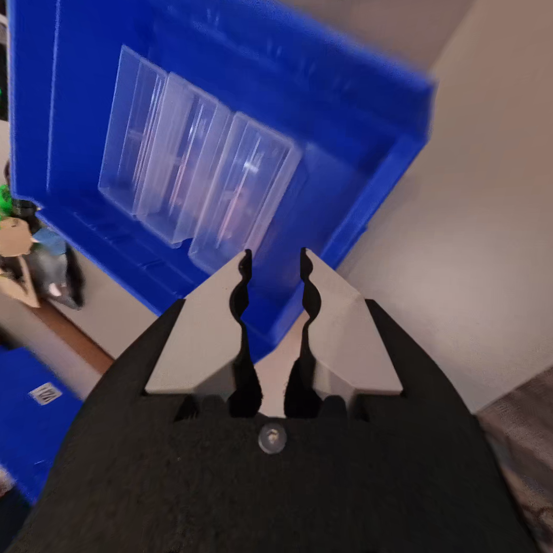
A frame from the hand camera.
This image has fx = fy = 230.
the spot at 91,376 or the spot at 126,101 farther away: spot at 91,376
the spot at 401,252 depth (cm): 21
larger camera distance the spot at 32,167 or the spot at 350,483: spot at 32,167
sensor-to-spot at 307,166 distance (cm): 22
